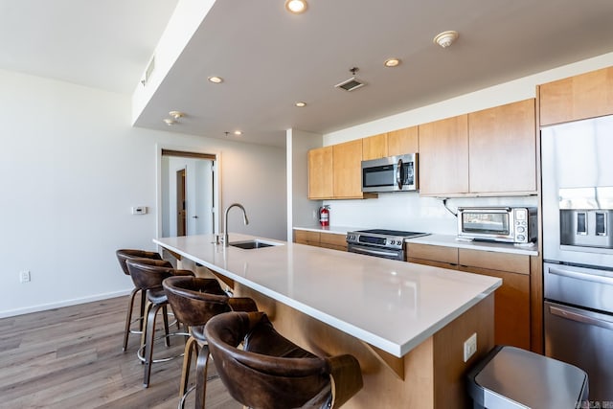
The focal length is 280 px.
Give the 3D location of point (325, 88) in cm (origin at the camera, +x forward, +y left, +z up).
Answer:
(271, -18, 112)

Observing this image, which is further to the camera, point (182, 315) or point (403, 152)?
point (403, 152)

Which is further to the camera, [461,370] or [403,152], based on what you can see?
[403,152]

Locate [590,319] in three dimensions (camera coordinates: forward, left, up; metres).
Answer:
(1.73, -1.75, -0.71)

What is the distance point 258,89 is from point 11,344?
3.30m

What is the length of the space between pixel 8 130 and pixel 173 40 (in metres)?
2.61

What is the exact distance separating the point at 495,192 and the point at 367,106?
160cm

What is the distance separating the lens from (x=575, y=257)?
1814 millimetres

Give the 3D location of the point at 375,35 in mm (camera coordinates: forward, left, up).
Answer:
(1851, -458, 1113)

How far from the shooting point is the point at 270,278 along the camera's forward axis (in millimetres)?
1412

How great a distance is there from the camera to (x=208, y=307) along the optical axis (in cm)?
133

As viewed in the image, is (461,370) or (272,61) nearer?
(461,370)

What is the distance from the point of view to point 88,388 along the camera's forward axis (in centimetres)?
196

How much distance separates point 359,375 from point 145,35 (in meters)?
3.12

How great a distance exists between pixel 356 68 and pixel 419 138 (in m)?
1.17

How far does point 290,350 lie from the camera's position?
1.27 metres

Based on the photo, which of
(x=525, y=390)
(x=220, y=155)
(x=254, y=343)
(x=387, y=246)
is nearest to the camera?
(x=525, y=390)

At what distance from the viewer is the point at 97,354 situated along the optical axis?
7.82ft

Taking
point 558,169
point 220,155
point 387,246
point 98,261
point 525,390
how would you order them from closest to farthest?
point 525,390 < point 558,169 < point 387,246 < point 98,261 < point 220,155

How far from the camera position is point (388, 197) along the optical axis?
12.1ft

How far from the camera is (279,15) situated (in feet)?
5.40

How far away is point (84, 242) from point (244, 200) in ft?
7.59

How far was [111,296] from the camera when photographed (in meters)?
3.79
